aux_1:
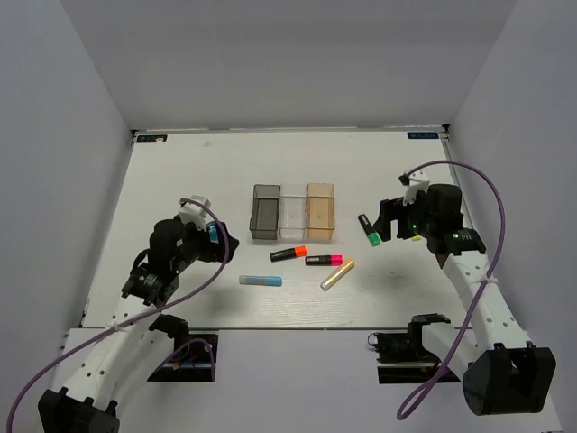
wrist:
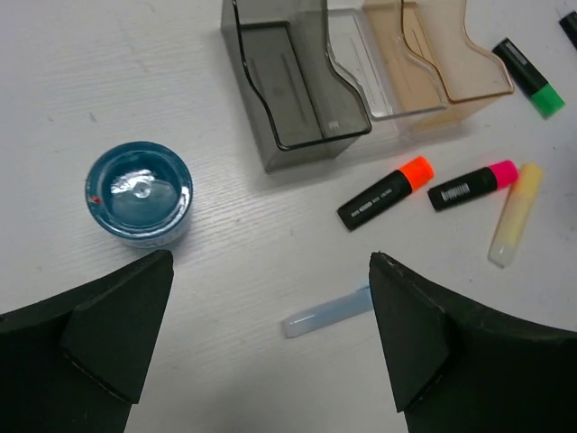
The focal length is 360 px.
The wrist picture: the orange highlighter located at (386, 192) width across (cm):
2.5
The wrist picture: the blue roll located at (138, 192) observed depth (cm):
22.2
